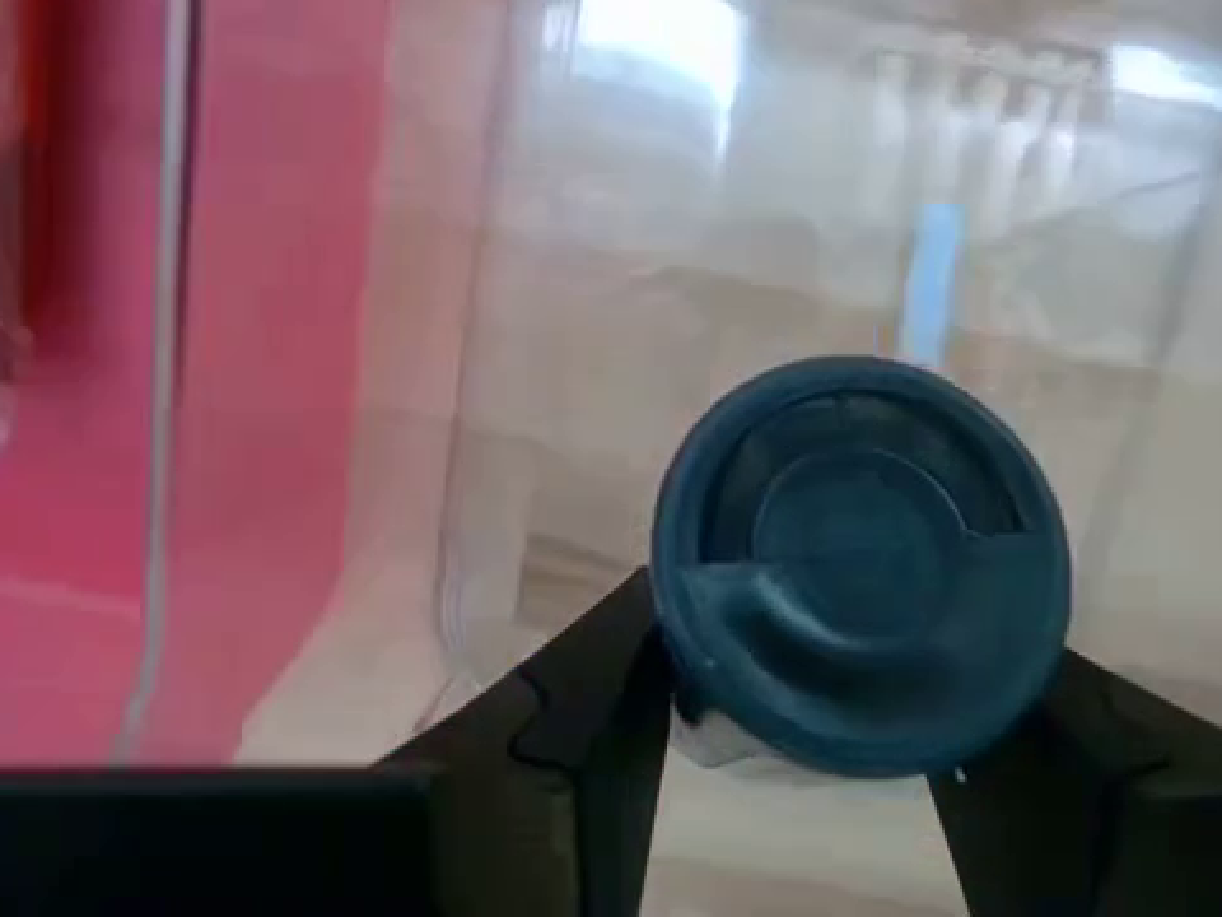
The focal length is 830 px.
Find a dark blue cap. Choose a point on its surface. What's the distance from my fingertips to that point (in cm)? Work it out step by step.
Where the fingertips would meet: pixel (792, 605), depth: about 10.9 cm
Dark blue cap: pixel (864, 566), depth: about 7.6 cm
Ahead = object depth - fingertip depth = 7.6 - 10.9 = -3.3 cm
Right of the fingertips: about 0.3 cm
Down from the fingertips: about -0.9 cm
Distance = sqrt(ahead^2 + right^2 + down^2) = sqrt((-3.3)^2 + 0.3^2 + (-0.9)^2) = 3.4 cm
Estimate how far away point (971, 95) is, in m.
0.167
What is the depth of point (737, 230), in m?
0.174
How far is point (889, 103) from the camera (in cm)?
16.8
